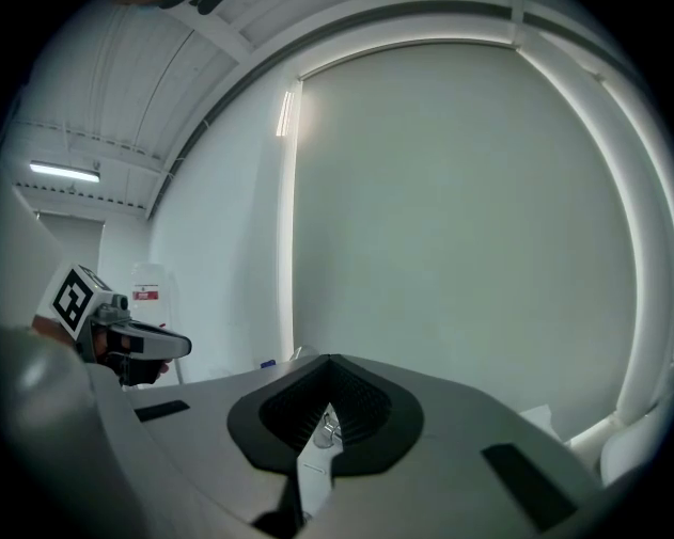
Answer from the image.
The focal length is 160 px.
Question: Taking point [245, 328] as the reference, how far behind it is point [215, 190] in depth (inches)? Number only.
Answer: 6.5

Question: Point [296, 235] farther than point [432, 194] by (inches)? Number only.
Answer: 6.9

Question: Figure out whether point [375, 269] or point [212, 299] is nearer the camera.
Answer: point [375, 269]

Question: Give me the range from the camera to point [308, 260]. In inches, please. Number only.
Answer: 20.6

Question: Find the distance between point [296, 235] and point [212, 299]. In inches, please. Number only.
Answer: 16.4

